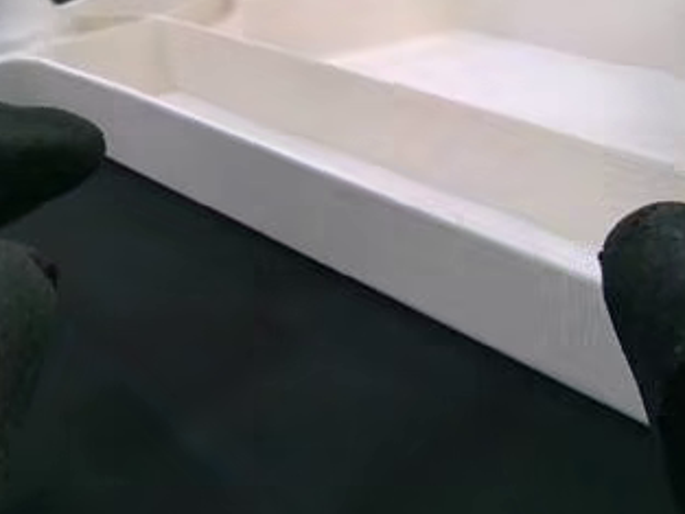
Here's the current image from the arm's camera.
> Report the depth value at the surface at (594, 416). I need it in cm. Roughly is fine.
Approximately 21 centimetres.
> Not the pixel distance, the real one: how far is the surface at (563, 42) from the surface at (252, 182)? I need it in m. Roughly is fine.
About 0.16 metres, straight-line.
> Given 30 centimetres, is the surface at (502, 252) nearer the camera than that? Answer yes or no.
Yes
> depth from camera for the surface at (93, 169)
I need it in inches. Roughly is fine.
Roughly 8 inches from the viewpoint.
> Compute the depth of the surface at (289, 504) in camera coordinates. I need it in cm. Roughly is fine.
Roughly 20 centimetres from the viewpoint.
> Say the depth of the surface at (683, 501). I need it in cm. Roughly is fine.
The depth is 9 centimetres.
